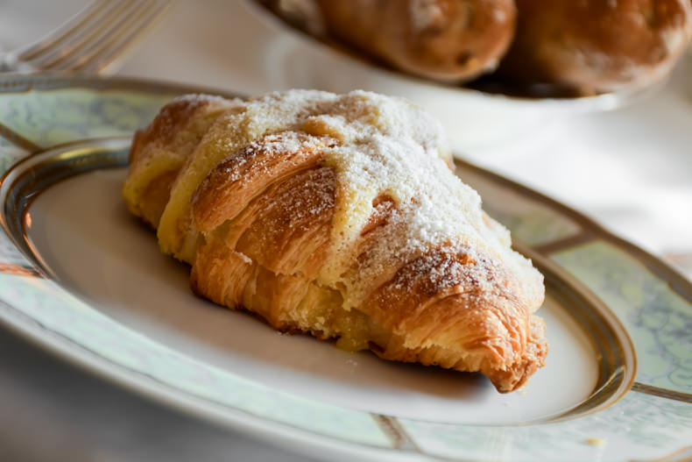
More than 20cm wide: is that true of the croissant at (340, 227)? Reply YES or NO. NO
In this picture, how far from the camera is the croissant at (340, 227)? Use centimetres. 31.6
